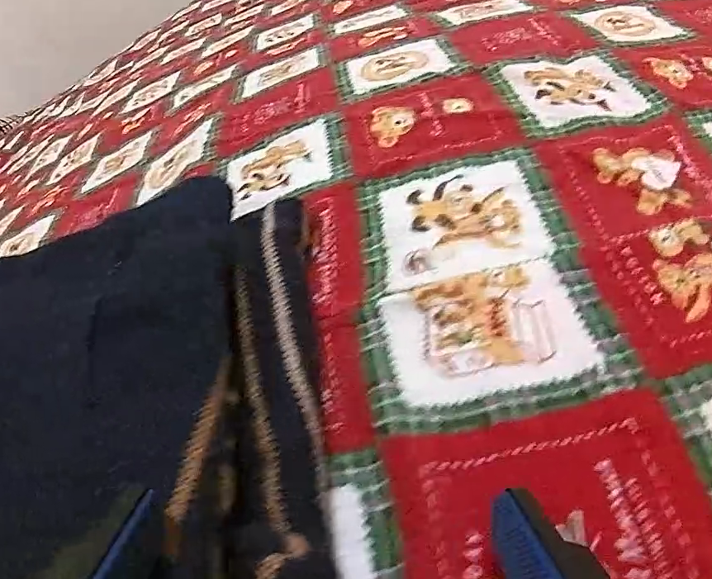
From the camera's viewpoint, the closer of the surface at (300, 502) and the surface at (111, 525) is the surface at (111, 525).
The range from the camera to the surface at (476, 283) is twenty centimetres.
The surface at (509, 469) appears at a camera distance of fourteen centimetres.
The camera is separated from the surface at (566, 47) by thirty-one centimetres.
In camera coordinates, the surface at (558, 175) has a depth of twenty-three centimetres.
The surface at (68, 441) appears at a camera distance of fifteen centimetres.
